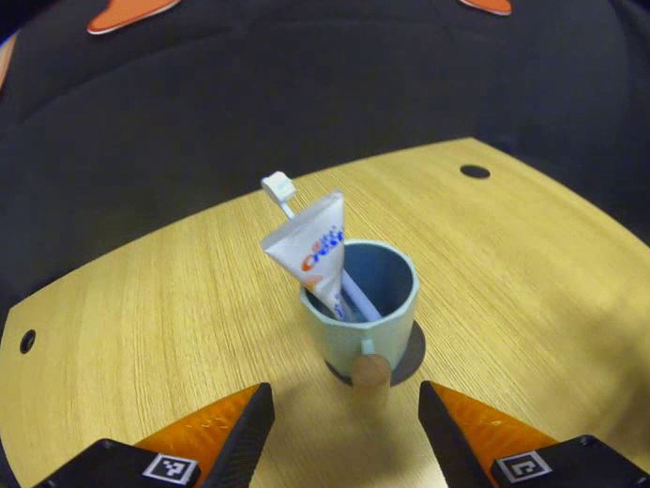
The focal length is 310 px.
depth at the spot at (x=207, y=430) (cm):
8.4
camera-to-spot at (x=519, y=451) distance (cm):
5.7
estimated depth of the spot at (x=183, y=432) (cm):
7.9
